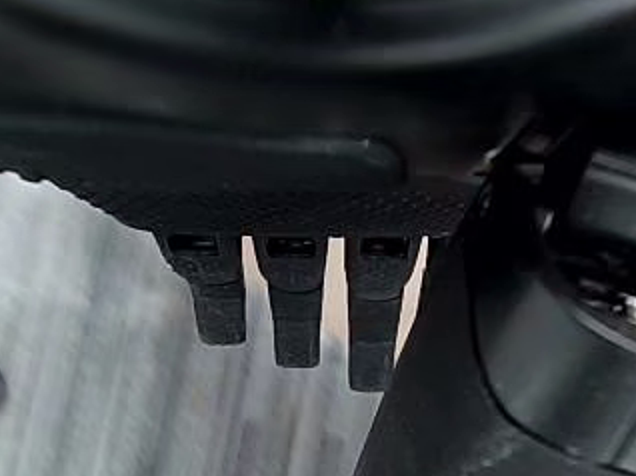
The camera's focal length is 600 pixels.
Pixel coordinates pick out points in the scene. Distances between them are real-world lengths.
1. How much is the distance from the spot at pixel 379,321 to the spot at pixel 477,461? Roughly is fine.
9 cm.
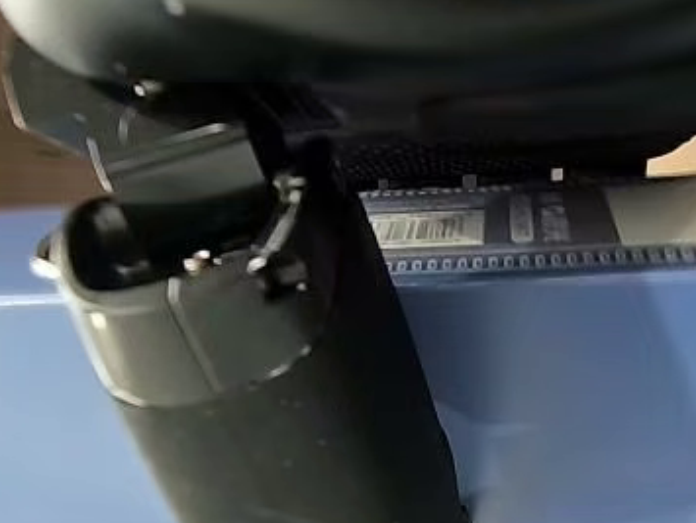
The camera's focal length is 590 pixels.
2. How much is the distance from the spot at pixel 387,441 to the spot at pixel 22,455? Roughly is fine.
8 cm.
